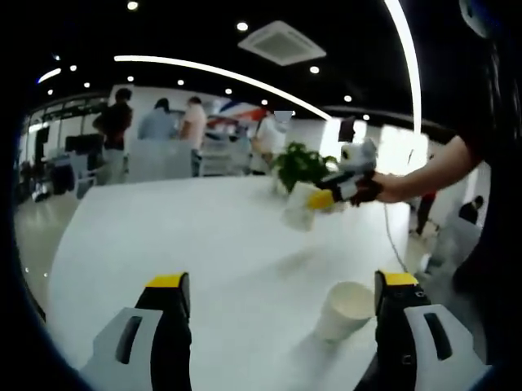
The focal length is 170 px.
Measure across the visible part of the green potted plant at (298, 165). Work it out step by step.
True size ≈ 24.6 cm
Endpoints: (279, 179), (318, 152)
Size in pixels = √((318 - 279)² + (179 - 152)²) = 47 px
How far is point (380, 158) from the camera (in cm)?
460.8
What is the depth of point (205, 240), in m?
0.447
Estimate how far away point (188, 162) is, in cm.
106.4
